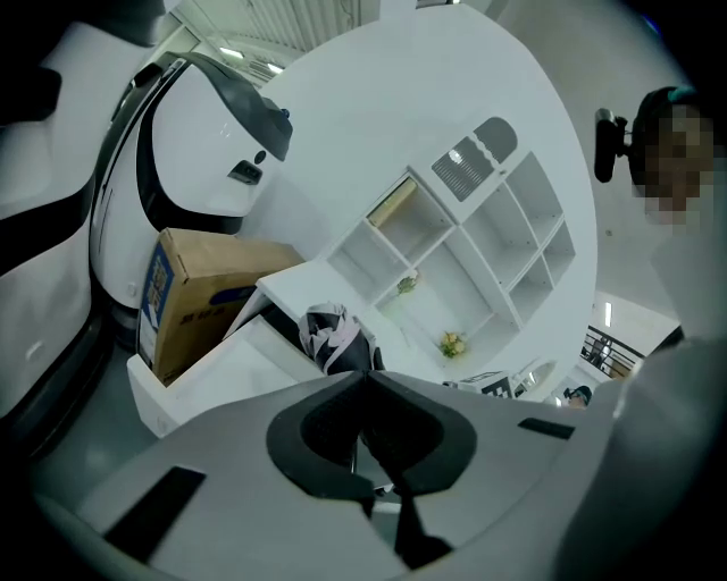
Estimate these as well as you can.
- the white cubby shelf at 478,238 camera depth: 923 millimetres.
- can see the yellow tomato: No.
